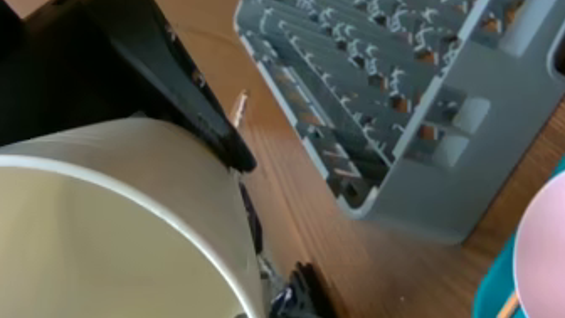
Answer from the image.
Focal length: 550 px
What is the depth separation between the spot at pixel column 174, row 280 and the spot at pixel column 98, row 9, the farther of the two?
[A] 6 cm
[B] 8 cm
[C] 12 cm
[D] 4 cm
[D]
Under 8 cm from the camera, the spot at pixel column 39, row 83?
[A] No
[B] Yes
[A]
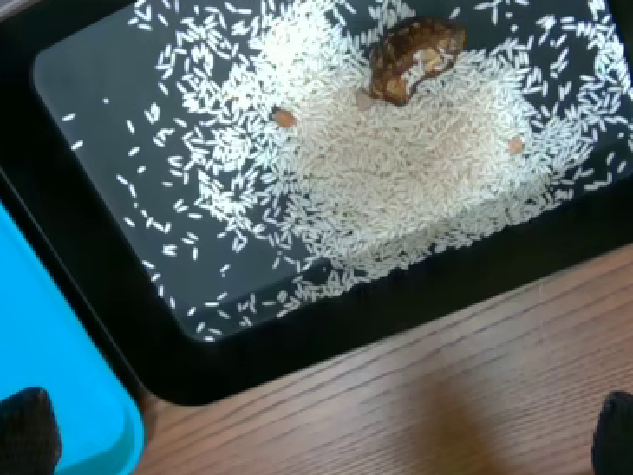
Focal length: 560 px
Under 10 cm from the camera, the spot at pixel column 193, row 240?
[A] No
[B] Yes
[A]
